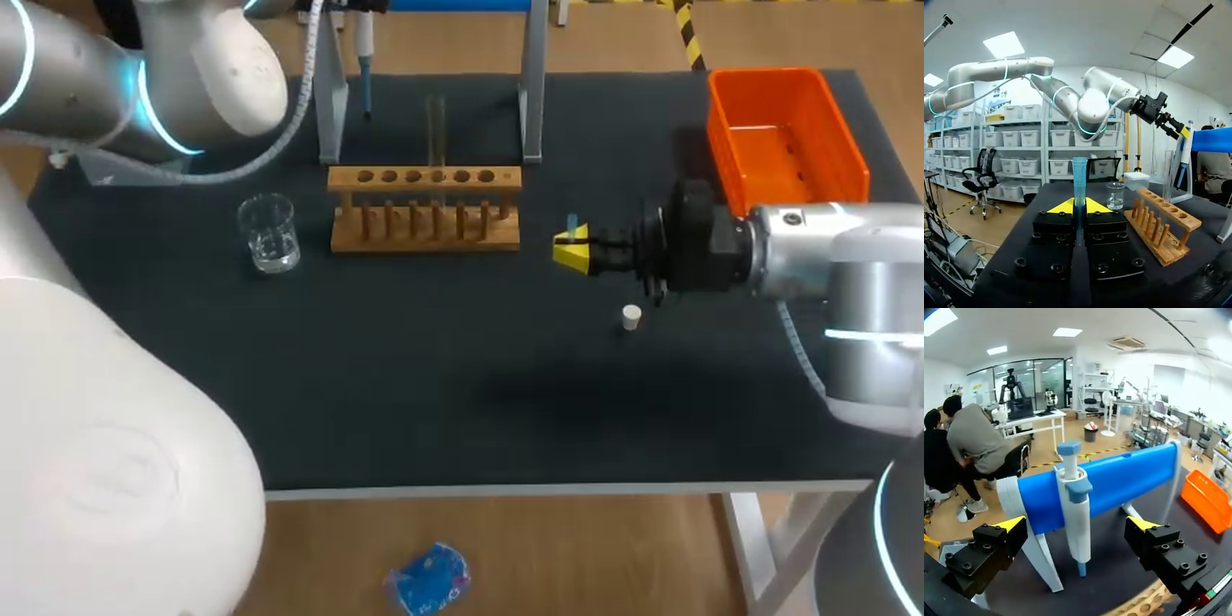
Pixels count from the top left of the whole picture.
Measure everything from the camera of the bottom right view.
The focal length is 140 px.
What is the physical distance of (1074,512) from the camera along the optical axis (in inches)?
4.44

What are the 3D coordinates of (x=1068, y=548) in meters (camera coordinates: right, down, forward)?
(-0.025, 0.222, 0.301)

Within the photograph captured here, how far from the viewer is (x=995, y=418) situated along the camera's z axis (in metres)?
1.306

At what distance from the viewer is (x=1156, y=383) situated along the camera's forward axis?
14.500 feet

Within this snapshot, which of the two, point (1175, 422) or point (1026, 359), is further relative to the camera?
point (1026, 359)

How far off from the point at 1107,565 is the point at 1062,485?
0.955ft

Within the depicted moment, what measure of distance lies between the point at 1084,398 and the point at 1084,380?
0.606m

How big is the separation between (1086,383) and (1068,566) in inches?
184.57

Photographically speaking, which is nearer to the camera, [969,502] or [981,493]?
[969,502]

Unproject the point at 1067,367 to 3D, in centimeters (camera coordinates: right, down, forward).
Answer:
(-40.0, -381.7, 451.0)

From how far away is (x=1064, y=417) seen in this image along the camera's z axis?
13.038 ft

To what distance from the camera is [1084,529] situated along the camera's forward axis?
12.1 centimetres

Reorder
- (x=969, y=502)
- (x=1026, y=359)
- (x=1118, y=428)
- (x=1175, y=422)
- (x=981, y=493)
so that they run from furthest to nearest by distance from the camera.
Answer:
(x=1026, y=359)
(x=1118, y=428)
(x=1175, y=422)
(x=981, y=493)
(x=969, y=502)

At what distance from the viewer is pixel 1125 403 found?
8.905 ft

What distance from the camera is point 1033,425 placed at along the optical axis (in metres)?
3.515

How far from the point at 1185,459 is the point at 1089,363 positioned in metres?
3.949

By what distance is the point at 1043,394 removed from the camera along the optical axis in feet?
16.124
